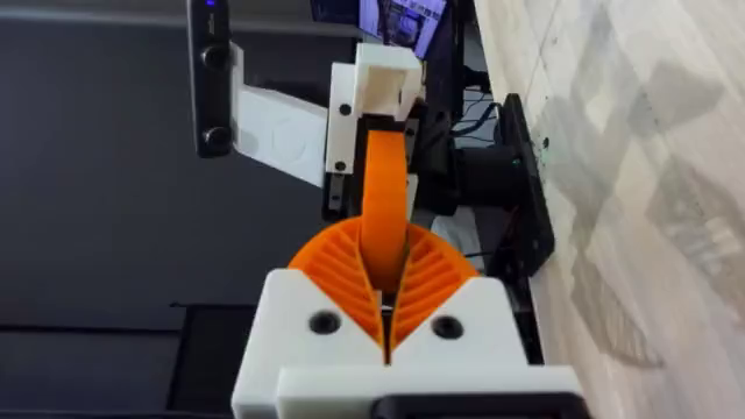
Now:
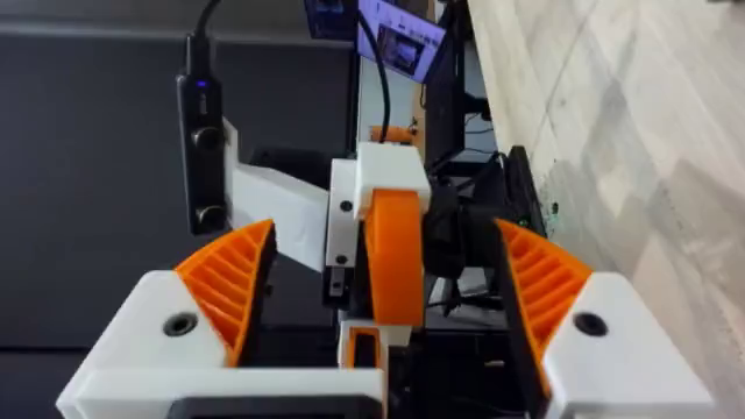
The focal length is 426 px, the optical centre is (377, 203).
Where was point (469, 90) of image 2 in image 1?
[468, 64]
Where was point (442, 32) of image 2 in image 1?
[443, 3]
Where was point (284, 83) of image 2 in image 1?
[286, 70]
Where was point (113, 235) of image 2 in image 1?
[116, 219]
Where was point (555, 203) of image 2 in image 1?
[546, 138]
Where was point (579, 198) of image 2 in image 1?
[568, 127]
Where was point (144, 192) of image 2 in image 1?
[147, 177]
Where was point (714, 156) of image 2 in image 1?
[686, 49]
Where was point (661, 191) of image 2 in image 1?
[641, 96]
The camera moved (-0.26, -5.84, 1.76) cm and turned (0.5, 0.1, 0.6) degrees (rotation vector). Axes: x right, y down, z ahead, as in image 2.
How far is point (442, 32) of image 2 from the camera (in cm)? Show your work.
Same point in image 1: (443, 3)
Lens distortion: small
Corrected for the turn = (443, 3) rotated by (-0.5, -0.1, -0.6) degrees = (440, 7)
Shift in y = 7 - 32 = -25 px
Pixels from centre = 7 - 203 = -196 px
Depth = (focal length * move down - pixels from centre * move ahead) / shift = (426 * (-5.84) - (-196) * 1.76) / (-25) = (-2487.84 - (-344.96)) / (-25) = -2142.88 / (-25) = 85.7 cm
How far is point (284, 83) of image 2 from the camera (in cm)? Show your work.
Same point in image 1: (286, 70)
Lens distortion: small
Corrected for the turn = (286, 70) rotated by (-0.5, -0.1, -0.6) degrees = (284, 75)
Shift in y = 75 - 83 = -8 px, too small to triangulate
Depth by eye ≈ 299.8 cm
